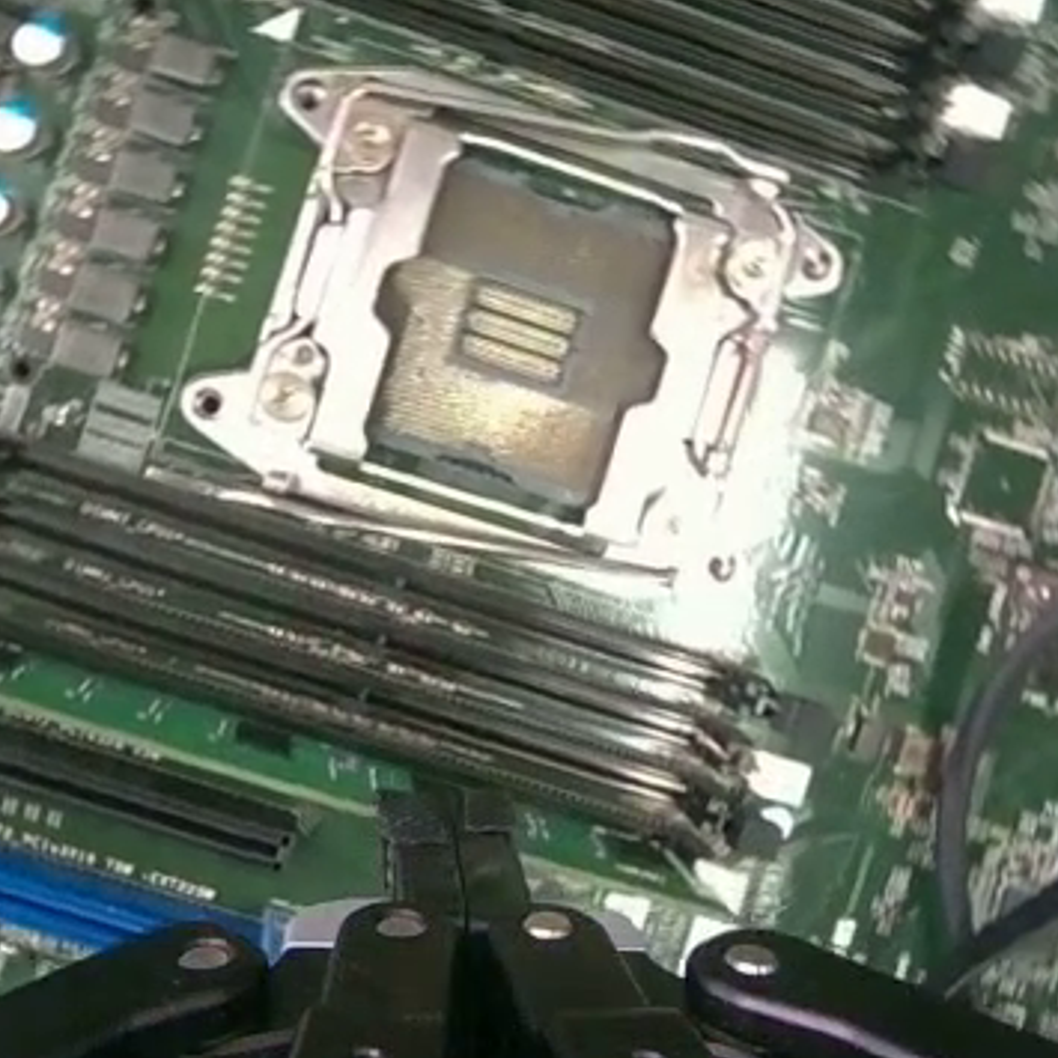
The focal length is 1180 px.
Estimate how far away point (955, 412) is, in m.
0.21
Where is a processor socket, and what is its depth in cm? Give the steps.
Position in the image: (523, 320)
Opposite edges: (464, 541), (561, 120)
Apparent size = √((561 − 464)² + (541 − 120)²) = 432 px
Actual size ≈ 7.5 cm
Distance = focal length × actual size / apparent size = 1180 × 7.5 / 432 = 20.5 cm
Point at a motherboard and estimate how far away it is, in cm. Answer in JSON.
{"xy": [329, 275], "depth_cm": 19.8}
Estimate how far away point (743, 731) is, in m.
0.20
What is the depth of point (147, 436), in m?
0.20
